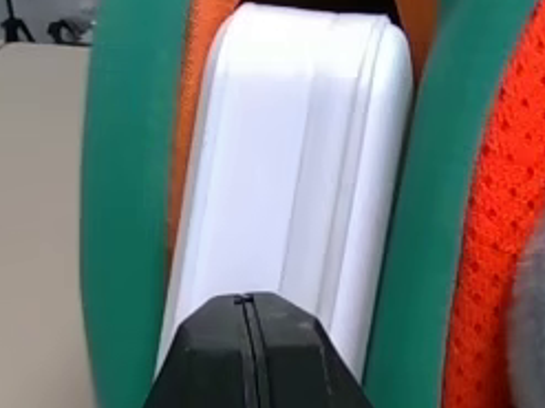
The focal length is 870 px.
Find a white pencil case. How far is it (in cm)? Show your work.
Location: (285, 179)
Opposite edges: (188, 176), (388, 211)
Apparent size = sqrt((388 - 188)^2 + (211 - 176)^2) = 203 px
Actual size: about 3.2 cm
Distance = focal length * actual size / apparent size = 870 * 3.2 / 203 = 13.7 cm
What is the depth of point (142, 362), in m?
0.161
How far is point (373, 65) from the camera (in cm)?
13.5
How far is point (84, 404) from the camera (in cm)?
35.7
